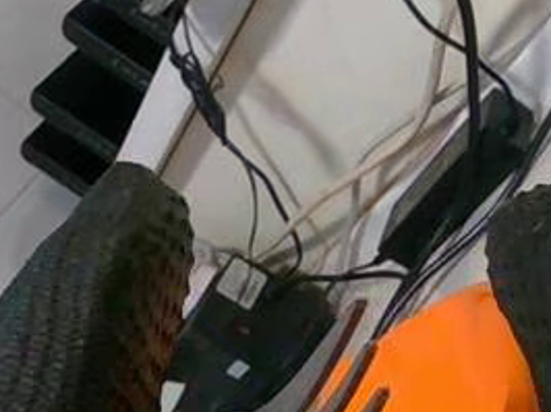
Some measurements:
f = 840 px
the depth at the spot at (247, 104)? Report lengths in cm. Answer: approx. 63.0 cm
the depth at the spot at (106, 232)? Report lengths in cm. Answer: approx. 8.2 cm
the depth at the spot at (88, 154)? Report lengths in cm. Answer: approx. 82.1 cm
the depth at the spot at (460, 94)? Report lengths in cm. Answer: approx. 51.8 cm
the depth at the spot at (483, 170)? Report lengths in cm. Answer: approx. 49.4 cm
the depth at the spot at (487, 11)? Report lengths in cm. Answer: approx. 49.5 cm
distance the spot at (483, 170) and the spot at (106, 232)
Report lengths in cm. Answer: approx. 43.7 cm
